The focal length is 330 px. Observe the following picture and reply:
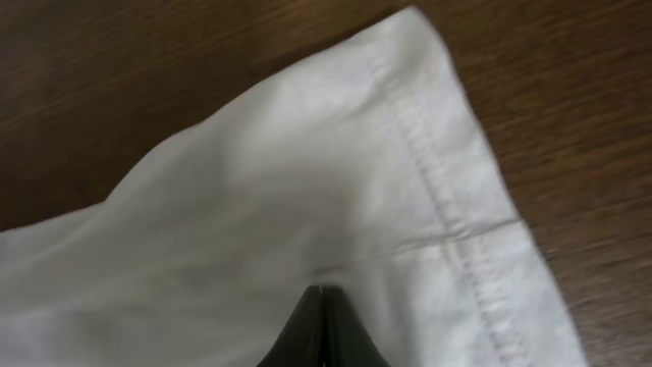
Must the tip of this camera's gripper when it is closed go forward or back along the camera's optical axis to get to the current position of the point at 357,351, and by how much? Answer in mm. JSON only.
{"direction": "back", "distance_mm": 36}

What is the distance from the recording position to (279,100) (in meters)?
0.105

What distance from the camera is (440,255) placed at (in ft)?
0.318

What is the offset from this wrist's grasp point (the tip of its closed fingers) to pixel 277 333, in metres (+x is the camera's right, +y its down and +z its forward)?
(-0.014, 0.013, 0.009)

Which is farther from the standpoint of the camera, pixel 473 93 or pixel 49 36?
pixel 49 36

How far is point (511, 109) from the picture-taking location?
98mm

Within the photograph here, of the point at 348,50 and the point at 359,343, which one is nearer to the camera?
the point at 359,343

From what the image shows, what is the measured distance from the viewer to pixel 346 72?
103 mm

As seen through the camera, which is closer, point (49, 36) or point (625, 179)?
point (625, 179)

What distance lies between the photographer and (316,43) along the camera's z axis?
0.109 metres

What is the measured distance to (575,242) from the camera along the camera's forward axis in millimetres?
92

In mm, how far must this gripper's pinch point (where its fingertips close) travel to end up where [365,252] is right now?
20

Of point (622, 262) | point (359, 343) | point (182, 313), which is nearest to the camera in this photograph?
point (359, 343)

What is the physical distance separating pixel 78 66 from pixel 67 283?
0.080m

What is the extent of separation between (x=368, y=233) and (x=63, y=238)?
0.108 m

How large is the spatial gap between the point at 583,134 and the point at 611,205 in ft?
0.070

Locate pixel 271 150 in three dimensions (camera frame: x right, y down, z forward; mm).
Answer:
(-17, -10, 107)

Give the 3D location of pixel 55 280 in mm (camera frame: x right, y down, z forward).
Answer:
(-95, 35, 116)

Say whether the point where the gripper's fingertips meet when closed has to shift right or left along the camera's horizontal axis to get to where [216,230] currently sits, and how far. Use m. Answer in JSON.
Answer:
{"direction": "left", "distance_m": 0.035}

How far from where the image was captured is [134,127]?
117 mm

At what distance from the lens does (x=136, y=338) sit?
0.366ft

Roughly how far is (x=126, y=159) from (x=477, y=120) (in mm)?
117

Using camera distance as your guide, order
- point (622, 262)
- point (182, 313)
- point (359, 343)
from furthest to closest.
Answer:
point (182, 313)
point (622, 262)
point (359, 343)

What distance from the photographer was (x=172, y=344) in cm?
10.9

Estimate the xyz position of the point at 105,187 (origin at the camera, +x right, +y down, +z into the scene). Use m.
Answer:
(-0.077, 0.002, 0.116)

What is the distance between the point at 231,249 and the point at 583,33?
126mm

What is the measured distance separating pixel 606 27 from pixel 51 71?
0.620 feet
